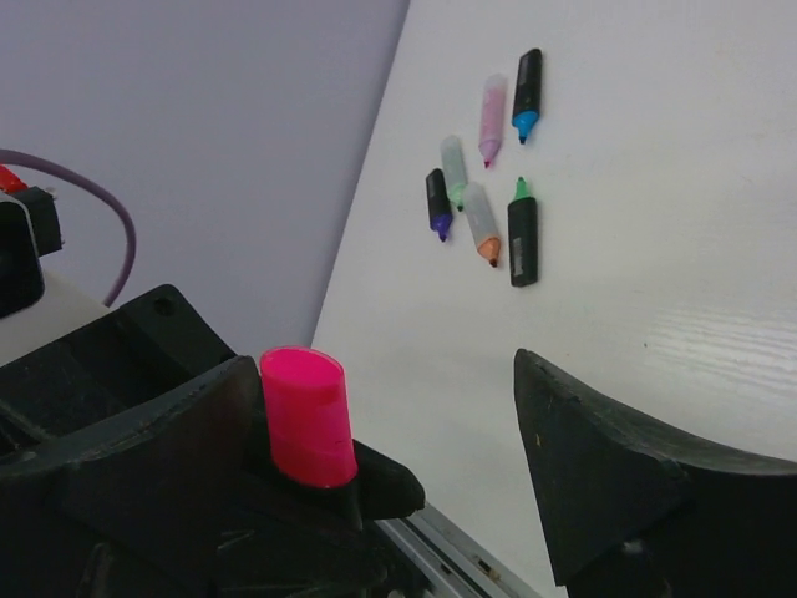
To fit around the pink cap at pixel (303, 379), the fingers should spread 0.020 metres.
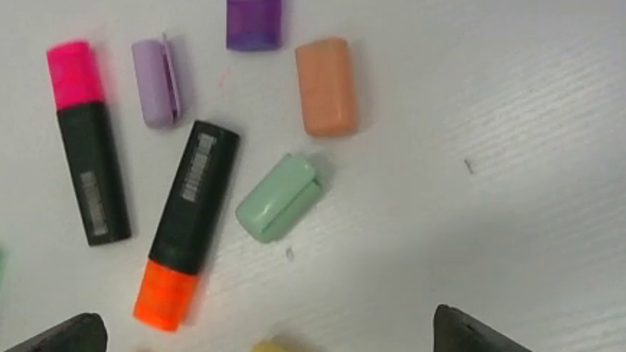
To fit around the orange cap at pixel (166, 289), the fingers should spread 0.026 metres.
